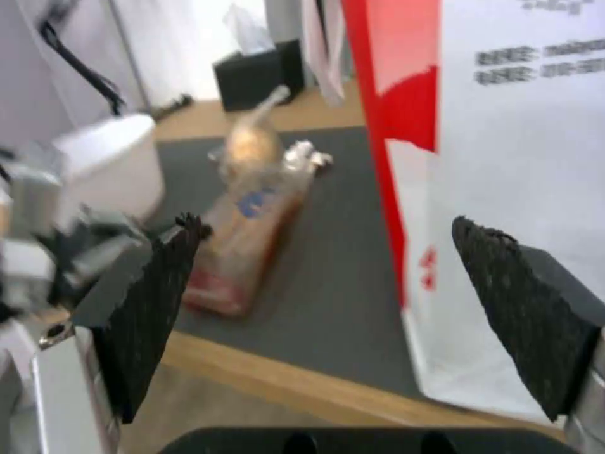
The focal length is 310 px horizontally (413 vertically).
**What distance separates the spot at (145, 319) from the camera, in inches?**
Relative to the camera, the spot at (145, 319) sits at a depth of 3.3in.

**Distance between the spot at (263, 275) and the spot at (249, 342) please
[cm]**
The estimated distance from the spot at (249, 342) to the spot at (263, 275) is 7.0cm.

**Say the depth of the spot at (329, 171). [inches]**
The depth of the spot at (329, 171) is 18.3in.

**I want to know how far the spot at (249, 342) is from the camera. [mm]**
From the lens, the spot at (249, 342) is about 284mm away.

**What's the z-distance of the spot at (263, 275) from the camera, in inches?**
The spot at (263, 275) has a depth from the camera of 13.4in.

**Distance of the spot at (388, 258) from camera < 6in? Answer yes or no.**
No

